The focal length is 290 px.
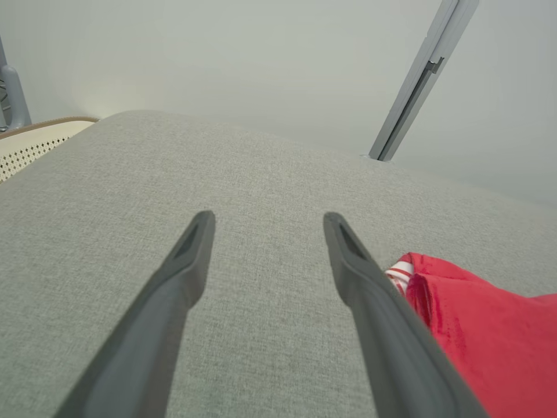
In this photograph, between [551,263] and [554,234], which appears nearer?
[551,263]

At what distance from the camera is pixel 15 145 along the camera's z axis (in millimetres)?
687

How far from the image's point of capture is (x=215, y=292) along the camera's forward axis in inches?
8.17

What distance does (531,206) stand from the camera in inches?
17.34

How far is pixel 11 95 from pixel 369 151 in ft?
3.292

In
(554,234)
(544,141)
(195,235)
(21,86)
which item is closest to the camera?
(195,235)

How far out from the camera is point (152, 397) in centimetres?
5.7

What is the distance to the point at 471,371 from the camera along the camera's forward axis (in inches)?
6.88

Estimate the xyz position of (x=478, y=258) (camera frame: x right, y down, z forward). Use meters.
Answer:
(0.208, 0.052, 0.292)

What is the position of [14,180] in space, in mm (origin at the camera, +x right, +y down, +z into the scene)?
(-261, -28, 271)

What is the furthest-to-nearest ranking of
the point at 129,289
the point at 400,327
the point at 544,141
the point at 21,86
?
the point at 21,86
the point at 544,141
the point at 129,289
the point at 400,327

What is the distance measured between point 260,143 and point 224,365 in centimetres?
29.3

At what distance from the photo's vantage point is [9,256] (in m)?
0.202

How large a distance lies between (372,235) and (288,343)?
5.56 inches

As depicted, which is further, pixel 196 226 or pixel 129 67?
pixel 129 67

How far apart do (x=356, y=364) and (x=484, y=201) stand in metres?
0.351

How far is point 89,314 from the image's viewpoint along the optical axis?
18.2cm

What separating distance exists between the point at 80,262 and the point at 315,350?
180 millimetres

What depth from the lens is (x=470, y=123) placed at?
0.674 meters

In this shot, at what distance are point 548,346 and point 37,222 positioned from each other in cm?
39.4

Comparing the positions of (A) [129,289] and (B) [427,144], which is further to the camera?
(B) [427,144]

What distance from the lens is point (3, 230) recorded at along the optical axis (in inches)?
8.60

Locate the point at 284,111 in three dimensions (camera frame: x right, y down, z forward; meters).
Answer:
(0.014, -0.245, 0.708)
